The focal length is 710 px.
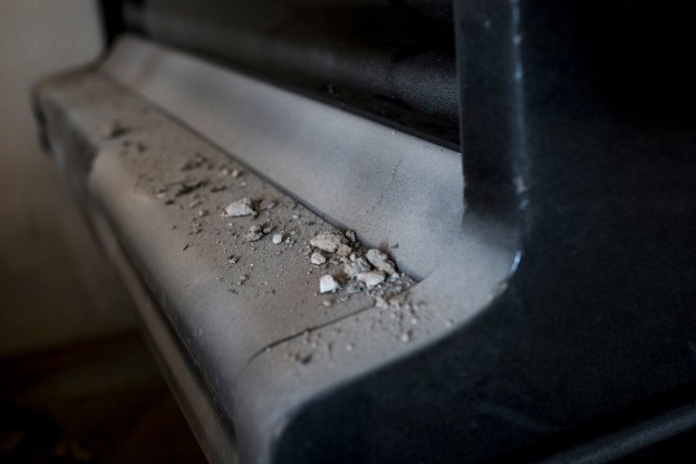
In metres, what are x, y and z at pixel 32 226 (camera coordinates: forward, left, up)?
(3.05, 1.35, 0.02)

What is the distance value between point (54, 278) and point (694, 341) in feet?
9.55

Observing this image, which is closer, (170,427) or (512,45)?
(512,45)

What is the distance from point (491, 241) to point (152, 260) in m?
0.50

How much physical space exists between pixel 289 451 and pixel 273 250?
32 cm

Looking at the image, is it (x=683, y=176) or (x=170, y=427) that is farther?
(x=170, y=427)

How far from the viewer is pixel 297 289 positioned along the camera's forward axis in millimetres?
783

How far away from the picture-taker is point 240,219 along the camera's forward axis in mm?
1004

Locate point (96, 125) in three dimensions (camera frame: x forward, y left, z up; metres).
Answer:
(1.68, 0.59, 0.25)

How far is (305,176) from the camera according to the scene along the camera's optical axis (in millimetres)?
1082

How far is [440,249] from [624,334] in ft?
0.66

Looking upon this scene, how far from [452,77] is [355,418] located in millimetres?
461

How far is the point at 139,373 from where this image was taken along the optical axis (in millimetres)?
2973

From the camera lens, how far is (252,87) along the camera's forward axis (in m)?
1.45

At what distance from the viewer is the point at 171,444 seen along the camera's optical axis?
8.25ft

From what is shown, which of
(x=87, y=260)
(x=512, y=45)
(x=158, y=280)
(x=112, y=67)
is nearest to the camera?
(x=512, y=45)

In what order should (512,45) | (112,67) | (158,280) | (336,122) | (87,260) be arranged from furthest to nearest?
(87,260) > (112,67) > (336,122) > (158,280) > (512,45)

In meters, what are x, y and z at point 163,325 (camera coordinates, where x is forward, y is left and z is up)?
(1.14, 0.29, -0.15)

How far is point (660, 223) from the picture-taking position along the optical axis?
685 millimetres

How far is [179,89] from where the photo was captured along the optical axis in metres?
1.79

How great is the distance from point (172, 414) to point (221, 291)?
2.07 m

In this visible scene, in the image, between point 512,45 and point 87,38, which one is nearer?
point 512,45

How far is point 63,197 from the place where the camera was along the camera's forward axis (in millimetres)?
3045
